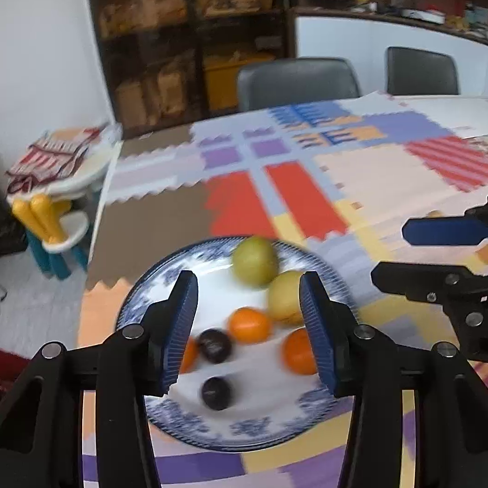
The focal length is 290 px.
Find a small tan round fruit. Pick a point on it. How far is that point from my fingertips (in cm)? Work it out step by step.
Where the fingertips would meet: at (247, 280), depth ≈ 13.1 cm
Small tan round fruit: at (283, 308), depth ≈ 21.4 cm
Ahead = object depth - fingertip depth = 21.4 - 13.1 = 8.3 cm
Right of the fingertips ≈ 2.8 cm
Down from the fingertips ≈ 4.6 cm
Distance = √(ahead² + right² + down²) = √(8.3² + 2.8² + 4.6²) = 9.9 cm
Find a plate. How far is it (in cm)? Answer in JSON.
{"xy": [276, 405], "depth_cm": 17.8}
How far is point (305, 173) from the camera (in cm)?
43.1
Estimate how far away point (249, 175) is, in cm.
43.9
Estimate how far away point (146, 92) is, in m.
1.210
